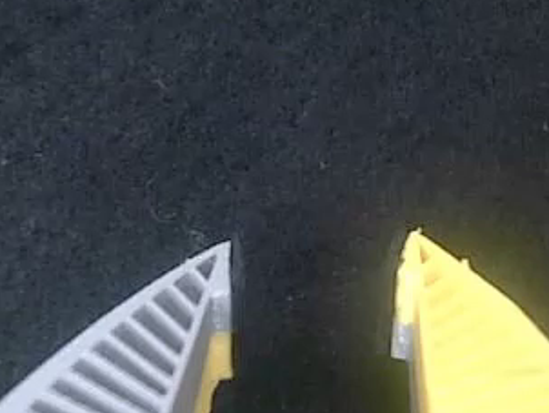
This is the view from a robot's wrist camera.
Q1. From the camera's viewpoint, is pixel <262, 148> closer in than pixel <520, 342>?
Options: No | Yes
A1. No

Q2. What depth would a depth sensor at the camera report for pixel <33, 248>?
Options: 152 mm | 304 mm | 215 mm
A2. 152 mm

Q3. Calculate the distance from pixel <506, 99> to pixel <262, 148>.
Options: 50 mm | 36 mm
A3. 50 mm

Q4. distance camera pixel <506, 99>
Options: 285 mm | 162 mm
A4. 162 mm

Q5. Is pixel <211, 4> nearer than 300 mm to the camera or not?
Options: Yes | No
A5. Yes

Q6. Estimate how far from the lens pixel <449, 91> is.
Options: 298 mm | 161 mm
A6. 161 mm

